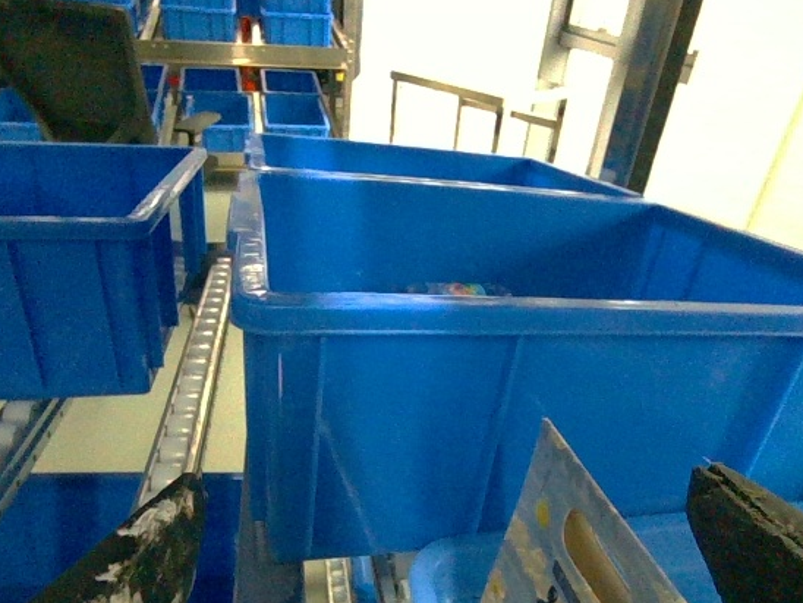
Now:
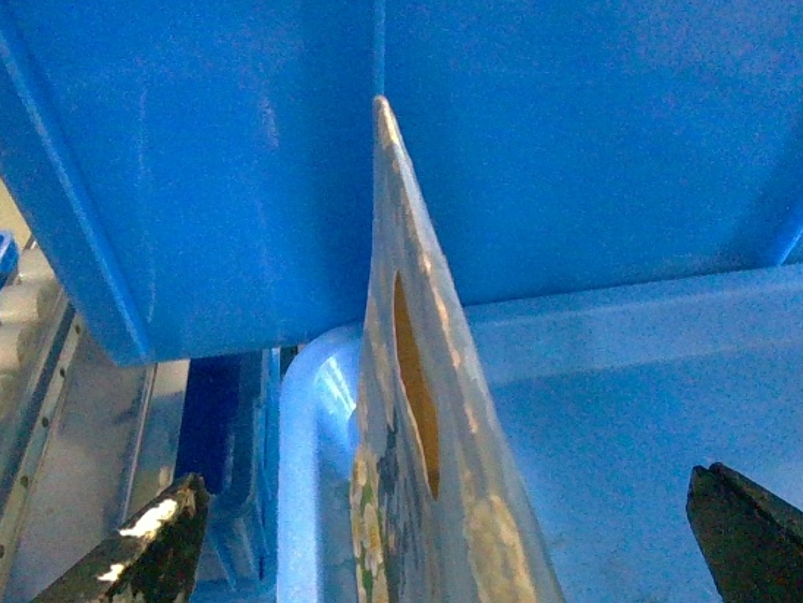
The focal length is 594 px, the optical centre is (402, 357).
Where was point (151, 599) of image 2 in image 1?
on the gripper
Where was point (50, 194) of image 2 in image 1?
[317, 444]
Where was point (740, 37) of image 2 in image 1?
[702, 379]
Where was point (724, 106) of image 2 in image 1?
[696, 412]
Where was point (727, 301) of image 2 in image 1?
hidden
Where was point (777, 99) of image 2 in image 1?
[725, 409]
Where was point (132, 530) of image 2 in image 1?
on the gripper
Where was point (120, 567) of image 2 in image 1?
on the gripper
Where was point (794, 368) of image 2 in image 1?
hidden
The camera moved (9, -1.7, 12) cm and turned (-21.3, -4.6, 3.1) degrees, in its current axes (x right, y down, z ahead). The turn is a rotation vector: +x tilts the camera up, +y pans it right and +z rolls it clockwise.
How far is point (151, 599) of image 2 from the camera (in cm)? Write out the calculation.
Same point in image 1: it moves with the camera, so can't triangulate
Depth by eye ≈ 8.0 cm
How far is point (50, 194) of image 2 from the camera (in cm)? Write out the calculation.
Same point in image 1: (317, 444)
Lens distortion: small
Without the rotation = (317, 444) rotated by (21.3, 4.6, -3.1) degrees = (364, 224)
Shift in x = 364 − 50 = 314 px
Pixels from centre = 364 − 402 = -38 px
Depth = (focal length × move right − pixels from centre × move ahead) ÷ shift = (594 × 9 − (-38) × 12) ÷ 314 = (5346 − (-456)) ÷ 314 = 5802 ÷ 314 = 18.5 cm
